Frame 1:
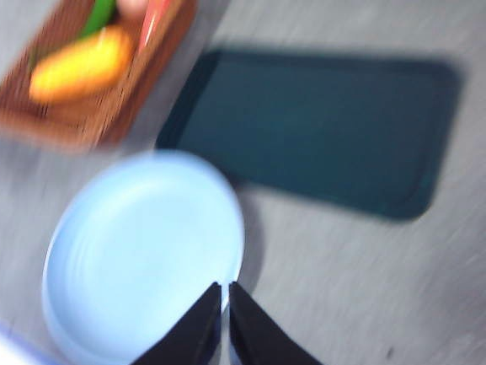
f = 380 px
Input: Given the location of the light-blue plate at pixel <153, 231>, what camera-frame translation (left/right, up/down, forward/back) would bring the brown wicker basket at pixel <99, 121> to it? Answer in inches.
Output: right 2.1, then down 4.2, then back 0.0
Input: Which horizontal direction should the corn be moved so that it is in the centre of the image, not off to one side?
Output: right
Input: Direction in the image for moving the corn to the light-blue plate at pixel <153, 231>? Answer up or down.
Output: down
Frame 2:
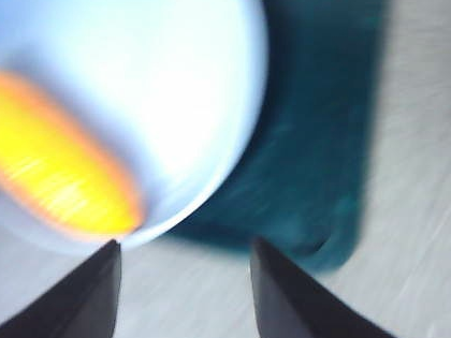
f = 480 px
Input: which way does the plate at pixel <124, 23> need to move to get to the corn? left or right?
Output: left
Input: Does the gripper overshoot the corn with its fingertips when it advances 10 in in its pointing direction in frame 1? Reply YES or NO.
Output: NO
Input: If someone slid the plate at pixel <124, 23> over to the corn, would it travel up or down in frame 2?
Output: down
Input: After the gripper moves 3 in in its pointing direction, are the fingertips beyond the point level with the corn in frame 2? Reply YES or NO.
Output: NO
